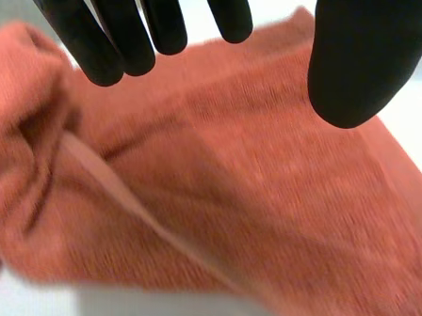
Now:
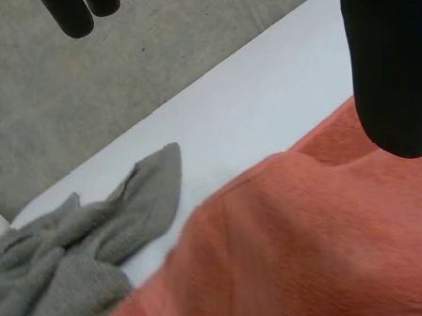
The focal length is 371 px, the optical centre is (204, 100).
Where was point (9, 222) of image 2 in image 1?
out of view
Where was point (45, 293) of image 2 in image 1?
out of view
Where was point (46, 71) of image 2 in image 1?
out of view
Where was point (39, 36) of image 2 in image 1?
out of view
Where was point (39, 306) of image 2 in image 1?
out of view
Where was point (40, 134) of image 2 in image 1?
out of view
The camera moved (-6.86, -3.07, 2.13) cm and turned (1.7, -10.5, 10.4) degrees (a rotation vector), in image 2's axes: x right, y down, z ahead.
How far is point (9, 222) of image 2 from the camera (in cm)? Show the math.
Match in image 1: out of view, so can't triangulate
Depth ≈ 63.1 cm
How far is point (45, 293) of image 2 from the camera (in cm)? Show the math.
Match in image 1: out of view, so can't triangulate
Depth ≈ 29.6 cm
